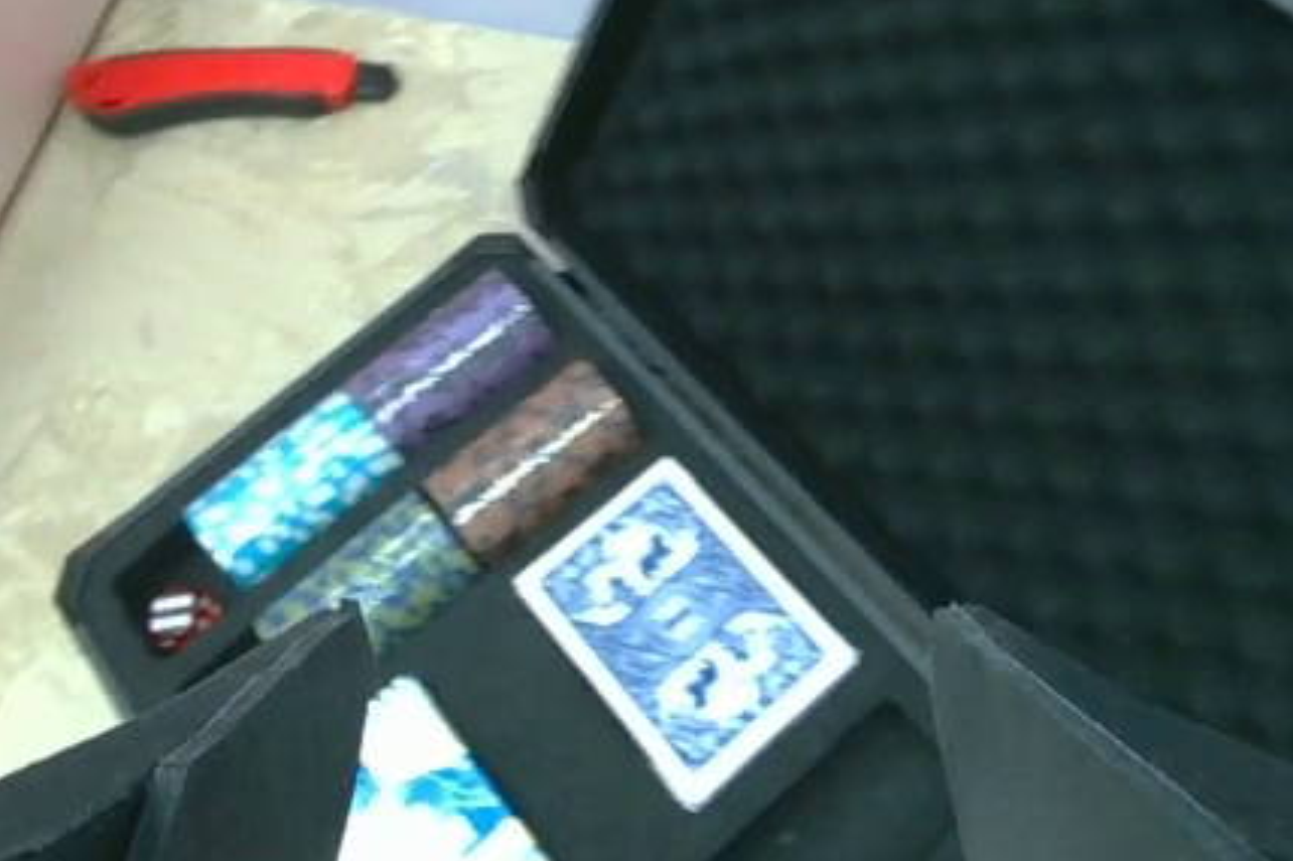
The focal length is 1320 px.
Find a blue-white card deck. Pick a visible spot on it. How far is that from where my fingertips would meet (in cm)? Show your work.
Where the fingertips would meet: at (649, 624), depth ≈ 14.6 cm
Blue-white card deck: at (687, 629), depth ≈ 40.7 cm
Ahead = object depth - fingertip depth = 40.7 - 14.6 = 26.1 cm
Right of the fingertips ≈ 0.8 cm
Down from the fingertips ≈ 6.6 cm
Total distance = √(ahead² + right² + down²) = √(26.1² + 0.8² + 6.6²) = 26.9 cm
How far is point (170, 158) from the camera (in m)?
0.614
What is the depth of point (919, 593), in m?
0.403
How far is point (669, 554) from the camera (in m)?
0.420
